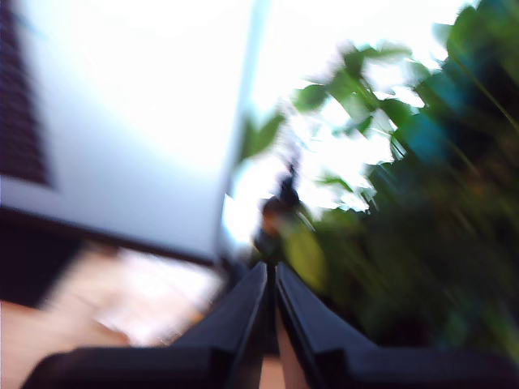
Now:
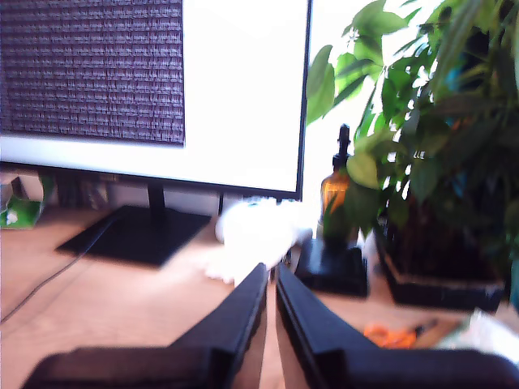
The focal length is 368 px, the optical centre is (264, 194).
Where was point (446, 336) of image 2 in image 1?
out of view
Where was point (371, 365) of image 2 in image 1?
on the gripper
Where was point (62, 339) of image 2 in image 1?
out of view
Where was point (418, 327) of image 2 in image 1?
out of view
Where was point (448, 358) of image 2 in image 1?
on the gripper
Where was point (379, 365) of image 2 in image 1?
on the gripper
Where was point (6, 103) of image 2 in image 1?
out of view
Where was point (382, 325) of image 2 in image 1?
out of view
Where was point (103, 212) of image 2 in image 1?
out of view
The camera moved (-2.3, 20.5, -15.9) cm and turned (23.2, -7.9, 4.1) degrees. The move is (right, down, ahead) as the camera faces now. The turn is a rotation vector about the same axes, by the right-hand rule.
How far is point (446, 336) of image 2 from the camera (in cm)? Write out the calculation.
Match in image 1: out of view, so can't triangulate
Estimated depth ≈ 38.9 cm
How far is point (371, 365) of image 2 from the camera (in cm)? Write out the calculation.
Match in image 1: it moves with the camera, so can't triangulate
Estimated depth ≈ 5.4 cm
